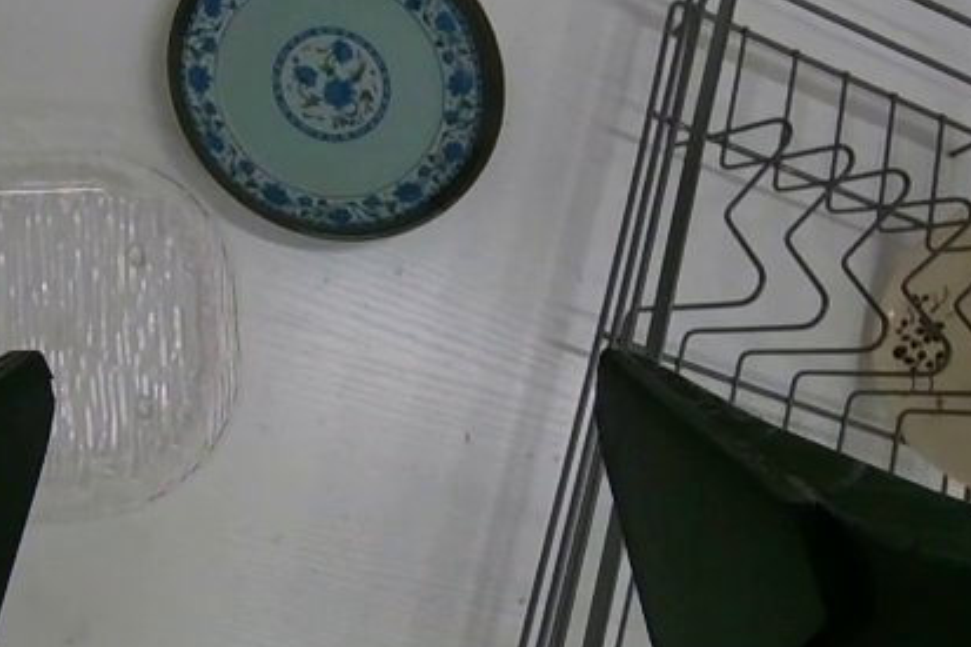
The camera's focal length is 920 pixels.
The forward offset of the dish rack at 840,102 from the gripper's fingertips along the gripper's pointing direction is 28.8 centimetres.
Compared with the jaws, the dish rack is off to the right.
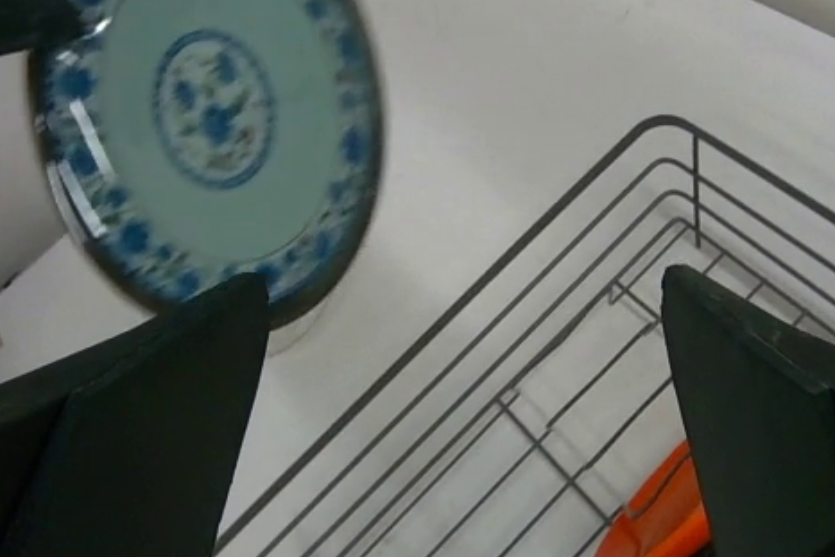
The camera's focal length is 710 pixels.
The forward offset of the dish rack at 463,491 from the gripper's fingertips along the gripper's pointing direction is 6.4 centimetres.
Compared with the jaws, the teal-patterned plate at 208,120 is off to the left.
